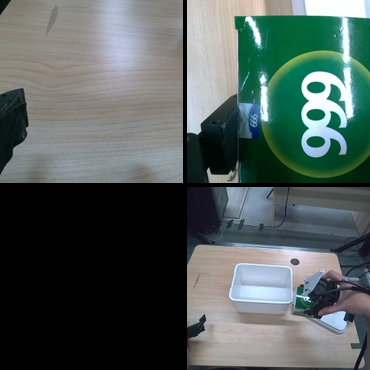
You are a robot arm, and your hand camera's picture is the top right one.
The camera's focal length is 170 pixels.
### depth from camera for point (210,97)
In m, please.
Roughly 0.278 m.

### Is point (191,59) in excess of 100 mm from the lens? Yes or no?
Yes.

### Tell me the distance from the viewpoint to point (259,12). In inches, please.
11.3 in, roughly.

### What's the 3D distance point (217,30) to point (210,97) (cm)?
Close to 10.8 cm.

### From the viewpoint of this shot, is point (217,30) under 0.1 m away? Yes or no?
No.

